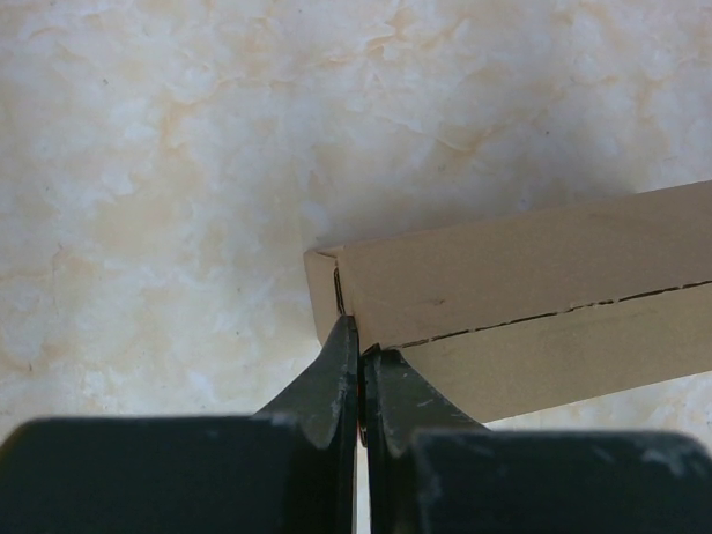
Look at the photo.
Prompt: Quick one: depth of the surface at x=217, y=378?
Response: Approximately 0.332 m.

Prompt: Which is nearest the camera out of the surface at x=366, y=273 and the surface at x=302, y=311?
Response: The surface at x=366, y=273 is closest.

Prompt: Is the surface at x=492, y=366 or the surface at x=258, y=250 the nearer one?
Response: The surface at x=492, y=366 is closer to the camera.

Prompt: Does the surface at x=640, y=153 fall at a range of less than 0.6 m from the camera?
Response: Yes

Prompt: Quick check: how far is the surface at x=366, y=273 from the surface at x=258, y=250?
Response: Around 0.189 m.

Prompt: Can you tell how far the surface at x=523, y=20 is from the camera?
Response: It's 0.366 m away.

